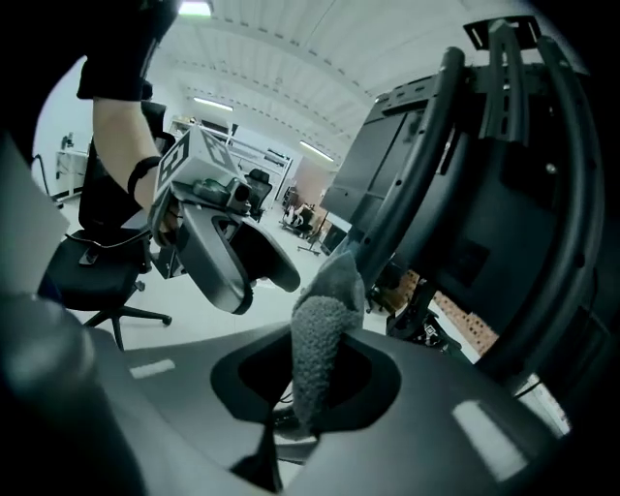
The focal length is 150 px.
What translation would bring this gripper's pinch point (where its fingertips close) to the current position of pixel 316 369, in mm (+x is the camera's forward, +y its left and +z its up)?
(-35, -11, -18)

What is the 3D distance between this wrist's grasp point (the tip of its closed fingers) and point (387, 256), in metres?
0.155

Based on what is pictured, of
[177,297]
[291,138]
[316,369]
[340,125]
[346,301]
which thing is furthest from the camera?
[291,138]

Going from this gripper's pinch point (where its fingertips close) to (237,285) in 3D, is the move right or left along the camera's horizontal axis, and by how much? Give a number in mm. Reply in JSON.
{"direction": "left", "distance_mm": 37}

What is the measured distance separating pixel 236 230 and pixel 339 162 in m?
5.341

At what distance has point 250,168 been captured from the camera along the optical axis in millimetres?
4246

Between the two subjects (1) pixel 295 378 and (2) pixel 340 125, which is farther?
(2) pixel 340 125

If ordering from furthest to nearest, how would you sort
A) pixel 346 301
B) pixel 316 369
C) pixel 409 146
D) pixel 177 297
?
pixel 177 297 > pixel 409 146 > pixel 346 301 > pixel 316 369

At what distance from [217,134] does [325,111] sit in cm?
325.2

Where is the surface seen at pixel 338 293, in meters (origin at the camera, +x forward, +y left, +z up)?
(0.099, -0.020, -0.031)

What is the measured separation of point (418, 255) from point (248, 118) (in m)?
5.463

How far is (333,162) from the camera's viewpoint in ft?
14.559

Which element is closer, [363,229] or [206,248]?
[206,248]

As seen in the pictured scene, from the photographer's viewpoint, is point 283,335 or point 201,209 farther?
point 201,209

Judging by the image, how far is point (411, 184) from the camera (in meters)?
0.168

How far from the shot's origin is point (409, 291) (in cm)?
207.6

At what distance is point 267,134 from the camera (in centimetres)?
382.4

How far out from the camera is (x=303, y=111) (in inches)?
103.64

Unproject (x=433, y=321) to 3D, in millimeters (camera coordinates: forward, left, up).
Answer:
(929, -1025, -609)

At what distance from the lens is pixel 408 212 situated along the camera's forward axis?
178mm

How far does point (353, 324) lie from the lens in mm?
87

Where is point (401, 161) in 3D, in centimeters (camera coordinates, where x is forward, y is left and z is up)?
(33.6, -25.6, 24.4)

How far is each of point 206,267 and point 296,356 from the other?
0.078 m

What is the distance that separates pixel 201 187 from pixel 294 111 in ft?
13.211

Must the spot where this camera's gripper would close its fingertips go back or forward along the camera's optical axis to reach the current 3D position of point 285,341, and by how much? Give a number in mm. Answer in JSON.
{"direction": "back", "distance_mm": 26}

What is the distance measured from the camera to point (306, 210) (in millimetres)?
4301

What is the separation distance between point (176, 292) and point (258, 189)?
1.922 metres
